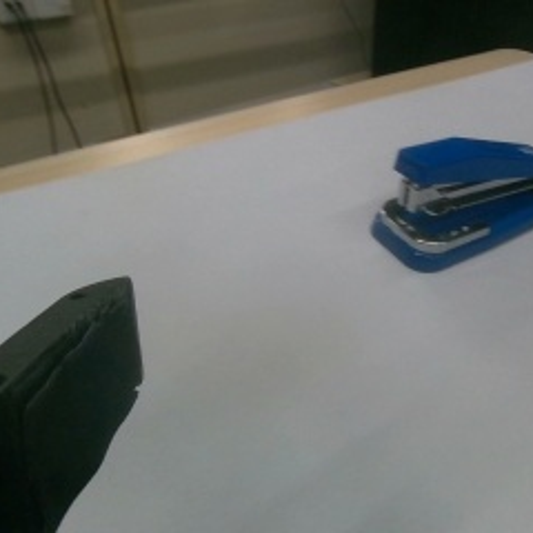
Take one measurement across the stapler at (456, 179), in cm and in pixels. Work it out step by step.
Actual span ~ 6.9 cm
Edge pixels: (438, 141), (489, 248)
Span in the image = sqrt((489 - 438)**2 + (248 - 141)**2) = 119 px
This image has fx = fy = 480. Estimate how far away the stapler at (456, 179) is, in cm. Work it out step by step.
Distance from the camera = focal length * actual span / span in the image = 480 * 6.9 / 119 = 27.8 cm
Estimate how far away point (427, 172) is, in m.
0.25
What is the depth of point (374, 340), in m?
0.23
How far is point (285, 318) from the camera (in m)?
0.25
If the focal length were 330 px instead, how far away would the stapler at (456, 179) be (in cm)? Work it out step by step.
Distance from the camera = focal length * actual span / span in the image = 330 * 6.9 / 119 = 19.1 cm
